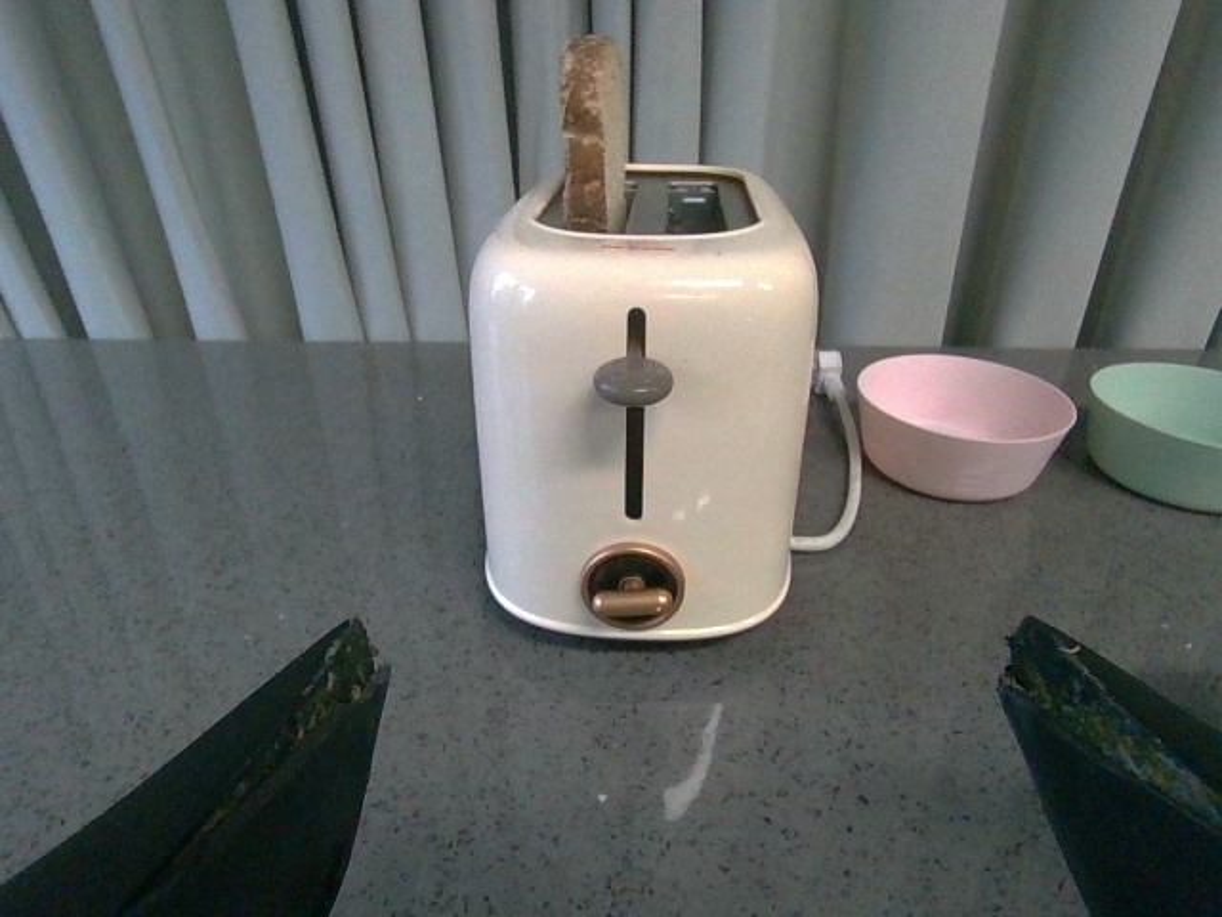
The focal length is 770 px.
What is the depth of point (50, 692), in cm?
29.2
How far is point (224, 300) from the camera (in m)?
0.615
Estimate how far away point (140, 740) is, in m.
0.272
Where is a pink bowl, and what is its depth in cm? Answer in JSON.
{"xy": [978, 405], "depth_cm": 47.6}
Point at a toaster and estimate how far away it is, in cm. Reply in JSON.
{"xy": [642, 354], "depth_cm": 24.2}
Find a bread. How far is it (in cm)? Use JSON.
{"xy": [592, 77], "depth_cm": 29.0}
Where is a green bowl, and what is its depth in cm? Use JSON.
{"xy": [1180, 449], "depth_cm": 38.8}
